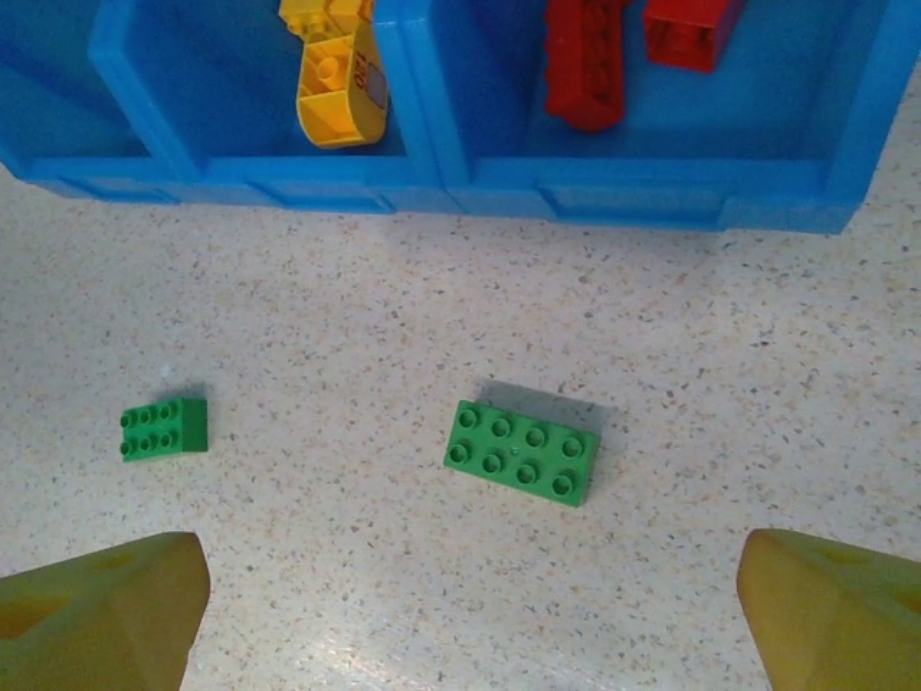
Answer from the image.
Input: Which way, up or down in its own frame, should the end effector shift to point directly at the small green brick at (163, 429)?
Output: The gripper should go down.
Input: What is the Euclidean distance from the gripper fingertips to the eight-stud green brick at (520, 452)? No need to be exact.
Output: That's about 15 centimeters.
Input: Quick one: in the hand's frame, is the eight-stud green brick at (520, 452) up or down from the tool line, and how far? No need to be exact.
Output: You'd move 8 centimeters down.
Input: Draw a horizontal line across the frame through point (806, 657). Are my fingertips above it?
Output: Yes.
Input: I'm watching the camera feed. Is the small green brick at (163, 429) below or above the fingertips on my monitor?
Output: The small green brick at (163, 429) appears above the fingertips in the frame.
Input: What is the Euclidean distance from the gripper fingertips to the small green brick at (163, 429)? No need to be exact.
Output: That's about 29 centimeters.
